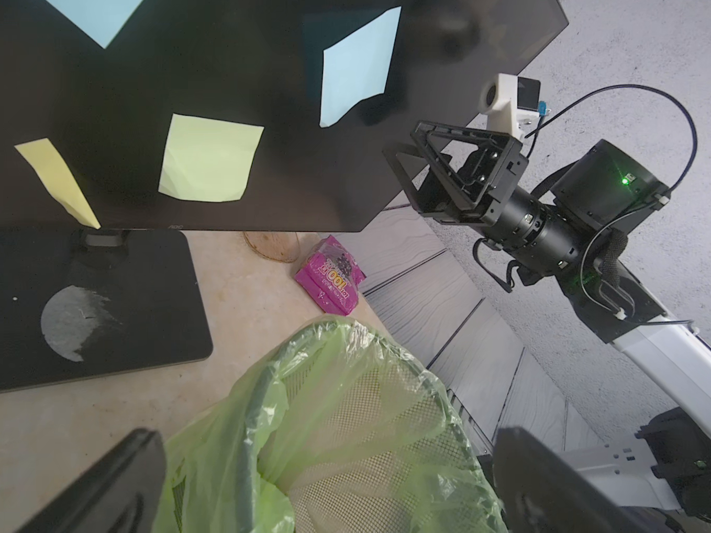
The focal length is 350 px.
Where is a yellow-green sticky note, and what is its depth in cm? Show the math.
Location: (209, 147)
Edge pixels: (164, 154), (250, 167)
Size in pixels = √((250 - 164)² + (167 - 154)²) = 87 px
Physical size ≈ 7.6 cm
Depth = focal length × physical size / size in pixels = 350 × 7.6 / 87 = 30.6 cm
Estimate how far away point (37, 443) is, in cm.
33.0
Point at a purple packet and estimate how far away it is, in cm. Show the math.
Location: (331, 276)
Edge pixels: (310, 253), (356, 303)
Size in pixels = √((356 - 310)² + (303 - 253)²) = 68 px
Physical size ≈ 13.5 cm
Depth = focal length × physical size / size in pixels = 350 × 13.5 / 68 = 69.5 cm
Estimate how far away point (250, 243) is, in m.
0.664
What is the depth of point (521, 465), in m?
0.079
